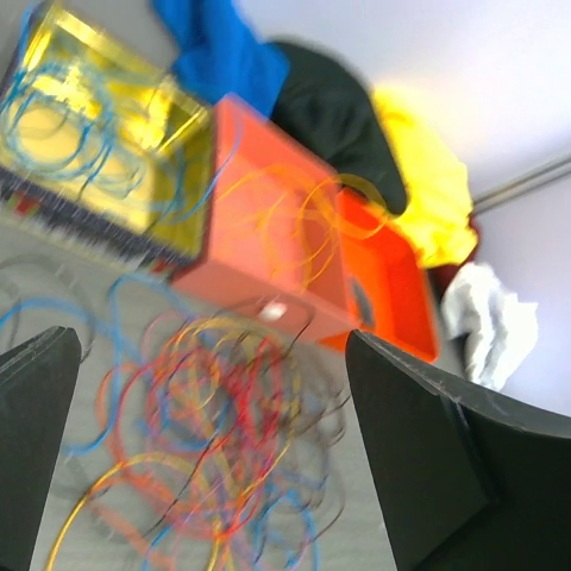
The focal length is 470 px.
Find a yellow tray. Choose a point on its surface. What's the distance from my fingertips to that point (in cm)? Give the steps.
Where the fingertips would meet: at (211, 345), depth ≈ 14.9 cm
Yellow tray: at (164, 130), depth ≈ 45.2 cm
Ahead = object depth - fingertip depth = 45.2 - 14.9 = 30.3 cm
Right of the fingertips ≈ -5.2 cm
Down from the fingertips ≈ -17.1 cm
Straight-line distance = sqrt(ahead^2 + right^2 + down^2) = sqrt(30.3^2 + (-5.2)^2 + (-17.1)^2) = 35.2 cm
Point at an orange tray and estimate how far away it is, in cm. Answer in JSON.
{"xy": [389, 290], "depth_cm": 66.2}
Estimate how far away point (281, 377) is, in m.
0.451
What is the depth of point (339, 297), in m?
0.487
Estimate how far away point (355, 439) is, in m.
0.498
